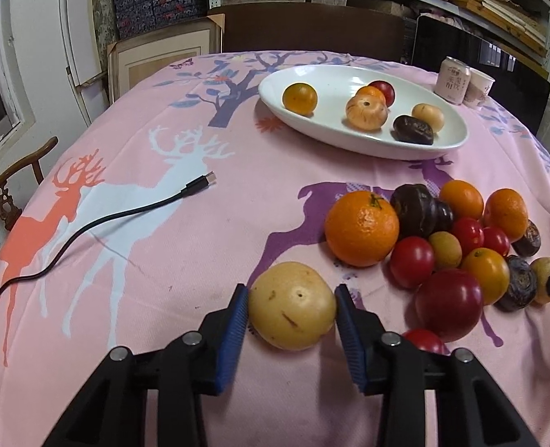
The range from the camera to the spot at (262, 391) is 10 cm.
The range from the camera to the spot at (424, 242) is 13 cm.
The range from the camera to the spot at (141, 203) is 18 cm.
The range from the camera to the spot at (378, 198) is 14 cm.
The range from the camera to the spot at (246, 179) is 20 cm.
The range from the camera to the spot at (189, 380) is 6 cm.
